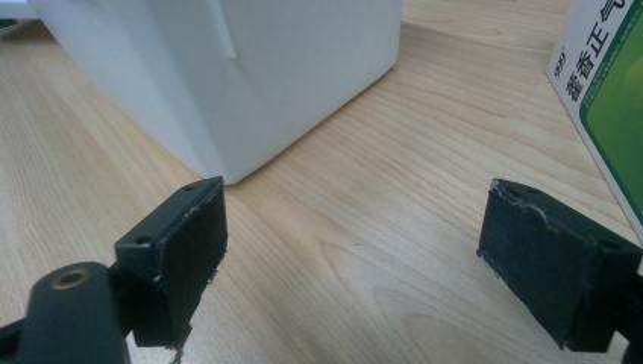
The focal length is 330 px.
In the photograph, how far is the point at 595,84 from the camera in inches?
6.25

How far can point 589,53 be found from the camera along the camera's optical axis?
0.164 meters

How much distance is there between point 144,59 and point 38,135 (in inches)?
7.16

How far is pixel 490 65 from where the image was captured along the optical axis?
22.5 centimetres

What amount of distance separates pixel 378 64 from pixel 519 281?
0.543 ft

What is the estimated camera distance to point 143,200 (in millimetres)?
179

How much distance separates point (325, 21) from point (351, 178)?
7.8 cm

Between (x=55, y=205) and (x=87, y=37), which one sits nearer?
(x=87, y=37)

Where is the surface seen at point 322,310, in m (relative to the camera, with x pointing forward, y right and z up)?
(0.128, 0.001, -0.050)

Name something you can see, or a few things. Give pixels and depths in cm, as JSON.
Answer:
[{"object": "bin", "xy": [250, 69], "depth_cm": 14.2}]

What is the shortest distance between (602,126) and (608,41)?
38mm

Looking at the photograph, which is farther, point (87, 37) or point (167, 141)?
point (167, 141)

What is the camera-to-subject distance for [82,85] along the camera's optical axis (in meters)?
0.277

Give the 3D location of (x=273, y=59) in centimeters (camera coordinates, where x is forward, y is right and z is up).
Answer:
(14.9, -2.1, 5.5)

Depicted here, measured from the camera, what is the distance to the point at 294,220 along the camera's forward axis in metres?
0.158

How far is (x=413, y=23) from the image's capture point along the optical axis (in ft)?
0.925

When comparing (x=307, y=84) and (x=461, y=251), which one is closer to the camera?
(x=461, y=251)

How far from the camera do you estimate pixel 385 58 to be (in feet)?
0.707
